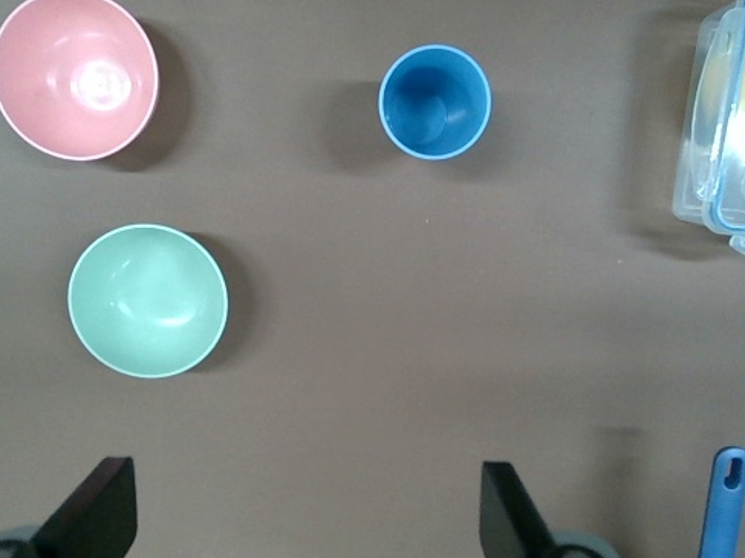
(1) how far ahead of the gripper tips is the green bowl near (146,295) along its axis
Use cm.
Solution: 39.7 centimetres.
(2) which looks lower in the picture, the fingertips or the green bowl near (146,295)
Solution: The fingertips.
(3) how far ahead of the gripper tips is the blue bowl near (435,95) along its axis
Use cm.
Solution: 38.9 centimetres.
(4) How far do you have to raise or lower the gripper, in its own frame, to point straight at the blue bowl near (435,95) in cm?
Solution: 16.3 centimetres up.
